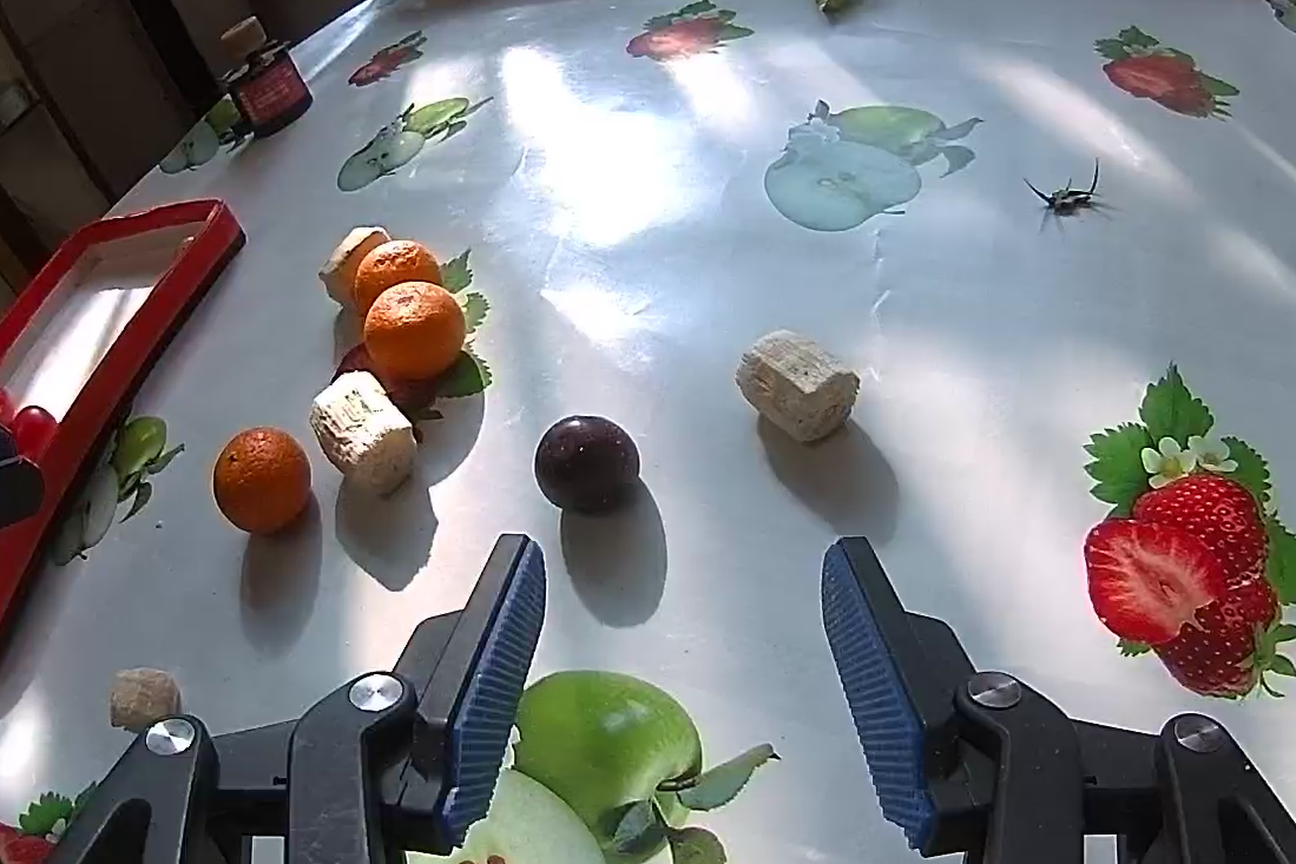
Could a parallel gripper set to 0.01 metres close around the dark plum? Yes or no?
No
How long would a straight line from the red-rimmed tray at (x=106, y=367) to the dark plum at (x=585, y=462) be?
0.271 metres
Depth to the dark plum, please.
0.186 metres
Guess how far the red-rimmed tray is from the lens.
0.275 metres
